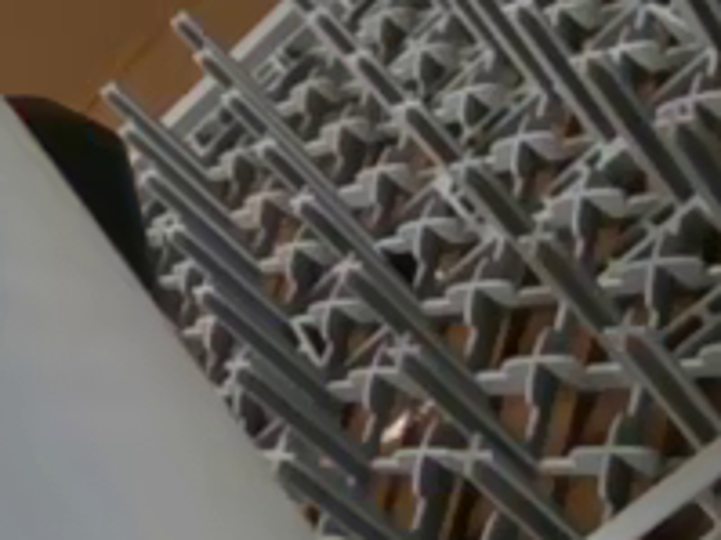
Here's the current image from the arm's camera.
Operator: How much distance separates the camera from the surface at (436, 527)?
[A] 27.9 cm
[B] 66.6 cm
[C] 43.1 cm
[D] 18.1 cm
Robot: [C]
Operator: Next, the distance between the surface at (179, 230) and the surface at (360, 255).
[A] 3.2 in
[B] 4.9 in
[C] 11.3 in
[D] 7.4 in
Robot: [A]
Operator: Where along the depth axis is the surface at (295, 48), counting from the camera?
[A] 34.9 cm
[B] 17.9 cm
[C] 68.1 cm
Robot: [C]
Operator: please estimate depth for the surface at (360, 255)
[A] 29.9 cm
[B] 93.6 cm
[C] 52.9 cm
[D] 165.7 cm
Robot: [C]
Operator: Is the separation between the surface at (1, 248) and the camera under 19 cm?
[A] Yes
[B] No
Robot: [A]
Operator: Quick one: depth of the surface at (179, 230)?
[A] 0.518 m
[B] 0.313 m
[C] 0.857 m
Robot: [A]
